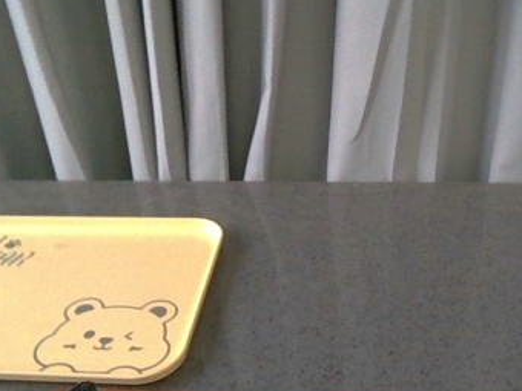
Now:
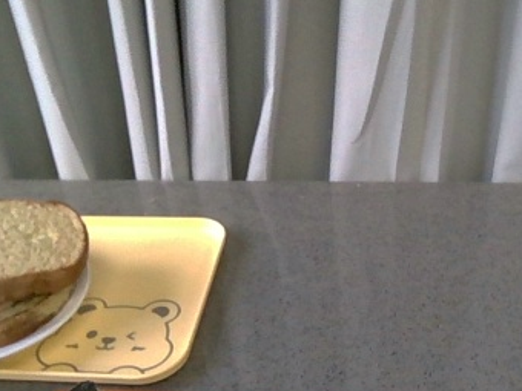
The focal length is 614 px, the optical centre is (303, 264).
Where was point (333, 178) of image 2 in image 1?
[331, 178]
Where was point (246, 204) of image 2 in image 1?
[243, 205]
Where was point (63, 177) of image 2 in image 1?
[61, 178]
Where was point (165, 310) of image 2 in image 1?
[162, 310]
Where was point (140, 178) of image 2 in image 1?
[137, 179]
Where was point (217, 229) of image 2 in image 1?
[214, 229]
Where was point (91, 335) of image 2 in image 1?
[88, 335]
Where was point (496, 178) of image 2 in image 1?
[493, 178]
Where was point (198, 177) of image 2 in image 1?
[196, 177]
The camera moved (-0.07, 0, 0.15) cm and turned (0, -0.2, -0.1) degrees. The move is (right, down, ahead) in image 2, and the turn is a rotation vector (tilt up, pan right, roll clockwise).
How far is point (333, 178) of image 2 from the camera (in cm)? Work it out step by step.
Same point in image 1: (331, 178)
Lens distortion: small
Without the rotation = (331, 178) rotated by (0, 0.2, 0.1) degrees = (333, 178)
Disparity in x = 333 - 333 = 0 px, too small to triangulate
Depth by eye ≈ 70.7 cm
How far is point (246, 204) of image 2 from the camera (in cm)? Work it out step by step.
Same point in image 1: (243, 205)
Lens distortion: small
Without the rotation = (243, 205) rotated by (0, 0.2, 0.1) degrees = (245, 205)
Disparity in x = 245 - 246 = -1 px, too small to triangulate
Depth by eye ≈ 66.7 cm
